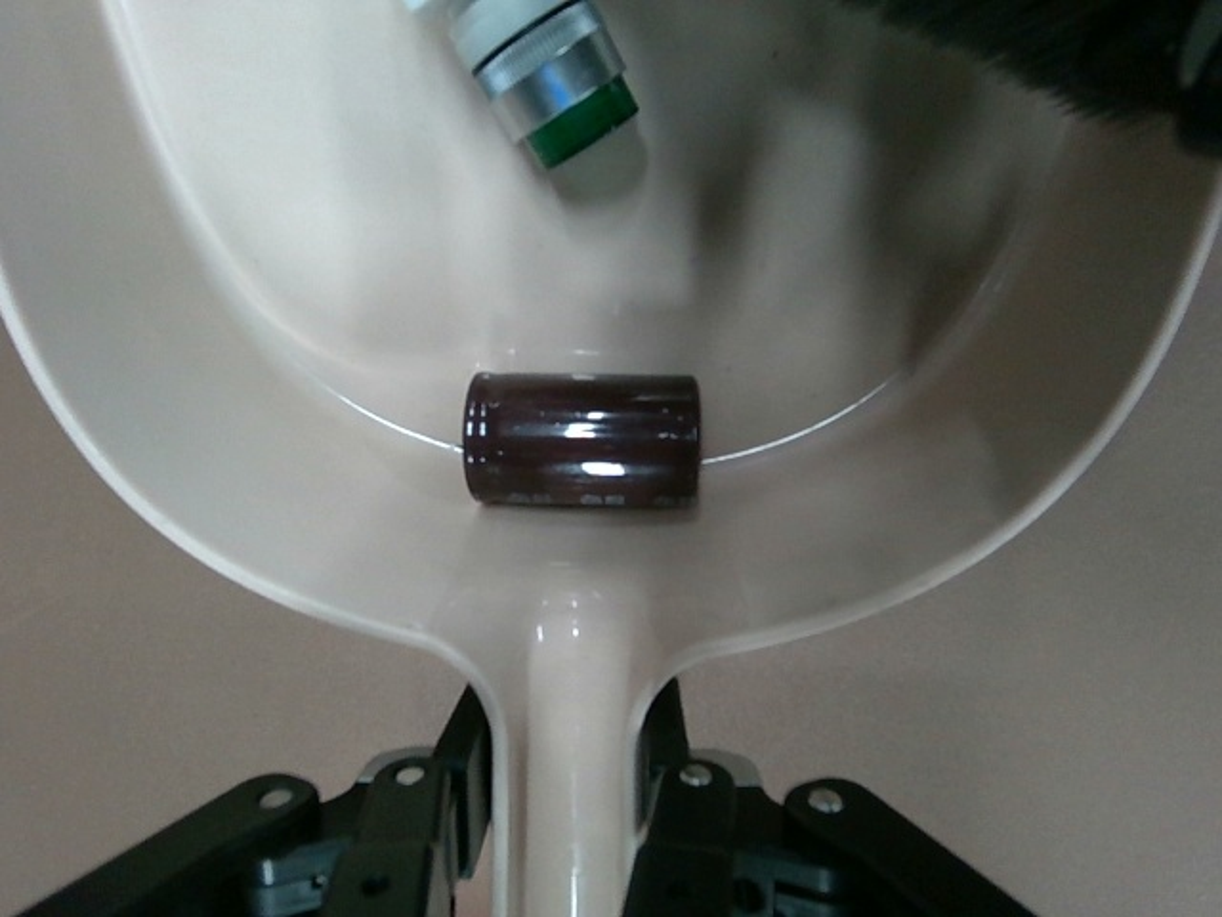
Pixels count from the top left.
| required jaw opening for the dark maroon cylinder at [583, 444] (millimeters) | 31 |
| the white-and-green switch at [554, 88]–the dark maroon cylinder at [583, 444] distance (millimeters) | 75 |
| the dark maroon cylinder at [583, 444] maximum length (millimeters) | 54 |
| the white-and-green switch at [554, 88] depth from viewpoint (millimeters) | 151 |
